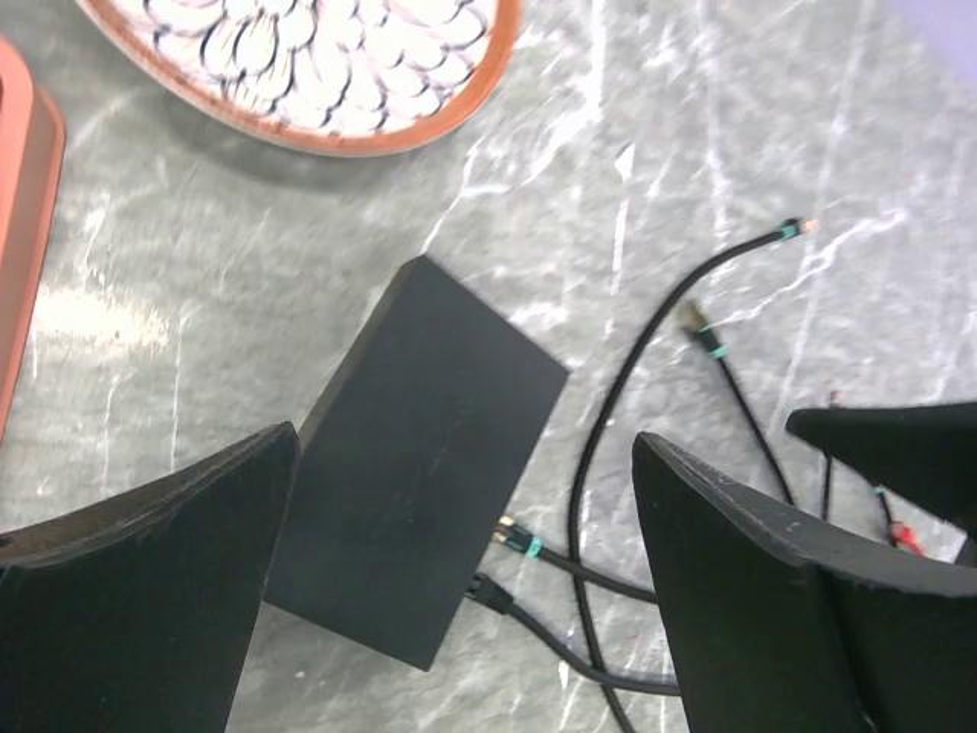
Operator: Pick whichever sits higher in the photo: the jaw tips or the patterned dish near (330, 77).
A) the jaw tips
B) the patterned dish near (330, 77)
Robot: B
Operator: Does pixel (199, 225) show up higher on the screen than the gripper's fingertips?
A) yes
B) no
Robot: A
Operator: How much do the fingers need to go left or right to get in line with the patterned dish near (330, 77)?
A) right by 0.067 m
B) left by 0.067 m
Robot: B
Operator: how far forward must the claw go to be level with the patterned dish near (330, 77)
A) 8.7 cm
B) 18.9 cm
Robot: B
